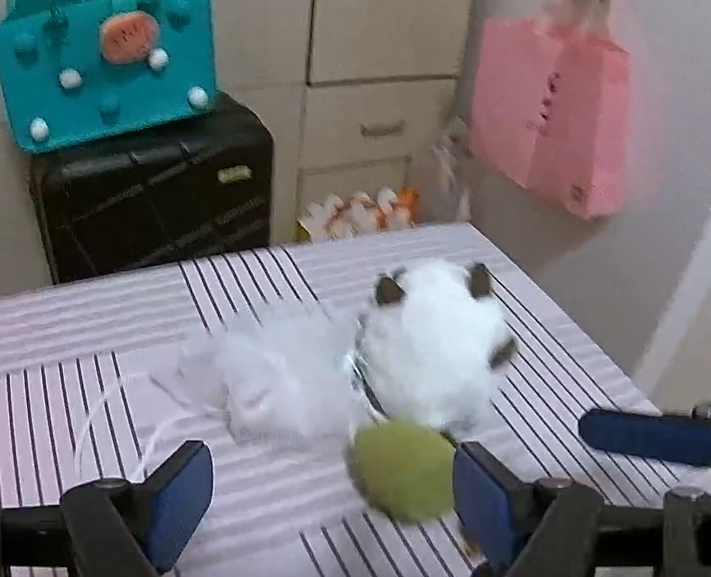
Let me know the depth of the spot at pixel x=240, y=43. I need it in cm. No need to be exact. 98
Checking: how far is the spot at pixel x=658, y=324 from the spot at pixel x=577, y=515 in cm? No need to be exact. 89
Work out how far the spot at pixel x=240, y=43 is from the spot at pixel x=58, y=43. I need it in cm. No need to be exact. 37
How much distance separates the camera from the spot at pixel x=658, y=324 in cm? No need to be exact. 87
dist the spot at pixel x=118, y=565 to the spot at pixel x=330, y=566 in cm? No need to be exact. 18
